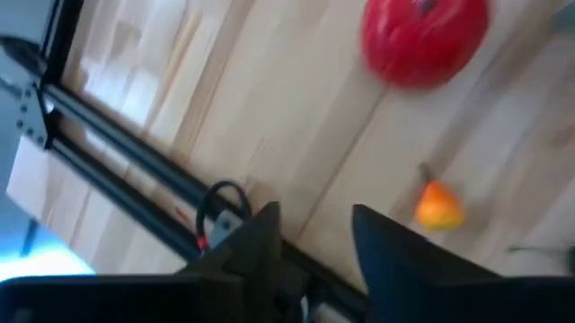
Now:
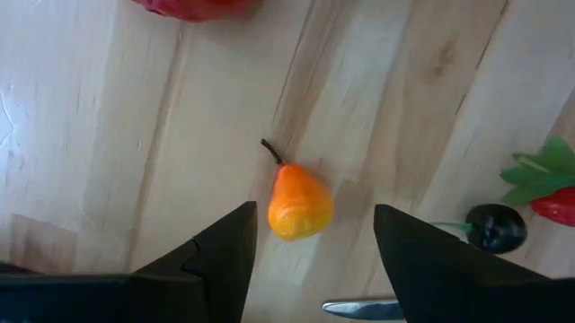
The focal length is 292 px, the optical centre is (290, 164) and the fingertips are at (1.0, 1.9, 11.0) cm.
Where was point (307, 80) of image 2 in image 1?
[460, 133]
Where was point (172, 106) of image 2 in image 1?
[365, 133]
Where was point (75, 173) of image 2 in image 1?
[292, 160]
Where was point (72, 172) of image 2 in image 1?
[291, 159]
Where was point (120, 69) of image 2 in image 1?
[340, 106]
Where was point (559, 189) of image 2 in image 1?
out of view
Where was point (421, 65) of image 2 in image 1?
[546, 138]
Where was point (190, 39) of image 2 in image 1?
[388, 97]
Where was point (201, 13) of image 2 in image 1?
[407, 81]
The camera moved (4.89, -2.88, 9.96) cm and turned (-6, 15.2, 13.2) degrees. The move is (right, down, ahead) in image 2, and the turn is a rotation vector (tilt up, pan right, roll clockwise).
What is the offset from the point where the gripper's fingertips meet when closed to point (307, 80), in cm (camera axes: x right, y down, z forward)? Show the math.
Match in image 1: (460, 133)
Lens distortion: small
With the camera's turn undone = (460, 133) rotated by (6, -15.2, -13.2) degrees = (358, 80)
Shift in x = 358 − 307 = 51 px
Pixels from centre = 358 − 290 = 68 px
Depth = (focal length × move right − pixels from centre × move ahead) / shift = (292 × 4.89 − 68 × 9.96) / 51 = (1427.88 − 677.28) / 51 = 750.6 / 51 = 14.7 cm
Right of the camera = (x − centre x) × depth / focal length = (307 − 290) × 14.7 / 292 = 0.9 cm
Down from the camera = (y − centre y) × depth / focal length = (80 − 164) × 14.7 / 292 = -4.2 cm
Offset = (right, down, depth) − fingertips = (0.9, -4.2, 14.7) − (1.0, 1.9, 11.0) = (-0.1, -6.1, 3.7) cm
Between the fingers? no
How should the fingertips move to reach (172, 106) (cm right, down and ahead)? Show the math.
Match in image 1: (365, 133)
Lens distortion: small
With the camera's turn undone = (365, 133) rotated by (6, -15.2, -13.2) degrees = (275, 96)
Shift in x = 275 − 172 = 103 px
Pixels from centre = 275 − 290 = -15 px
Depth = (focal length × move right − pixels from centre × move ahead) / shift = (292 × 4.89 − (-15) × 9.96) / 103 = (1427.88 − (-149.4)) / 103 = 1577.28 / 103 = 15.3 cm
Right of the camera = (x − centre x) × depth / focal length = (172 − 290) × 15.3 / 292 = -6.2 cm
Down from the camera = (y − centre y) × depth / focal length = (106 − 164) × 15.3 / 292 = -3.0 cm
Offset = (right, down, depth) − fingertips = (-6.2, -3.0, 15.3) − (1.0, 1.9, 11.0) = (-7.2, -4.9, 4.3) cm
Between the fingers? no
